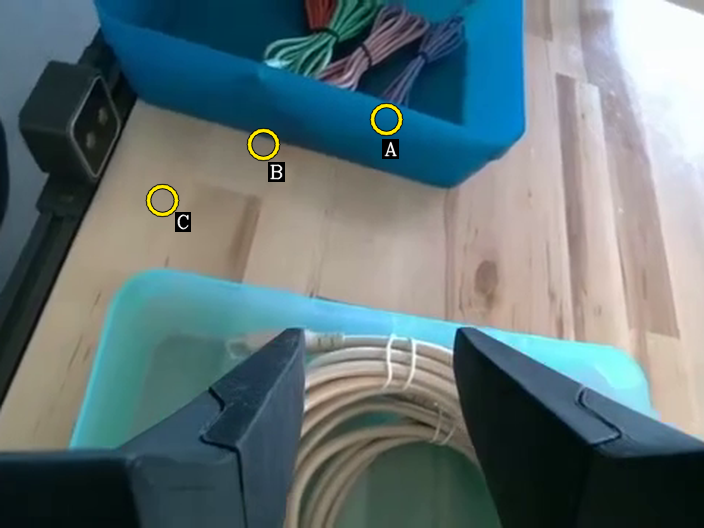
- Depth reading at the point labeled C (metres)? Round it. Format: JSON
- {"answer_m": 0.28}
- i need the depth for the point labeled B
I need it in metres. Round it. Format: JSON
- {"answer_m": 0.32}
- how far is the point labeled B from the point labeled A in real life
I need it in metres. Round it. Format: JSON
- {"answer_m": 0.09}
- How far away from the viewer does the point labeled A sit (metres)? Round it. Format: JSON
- {"answer_m": 0.28}
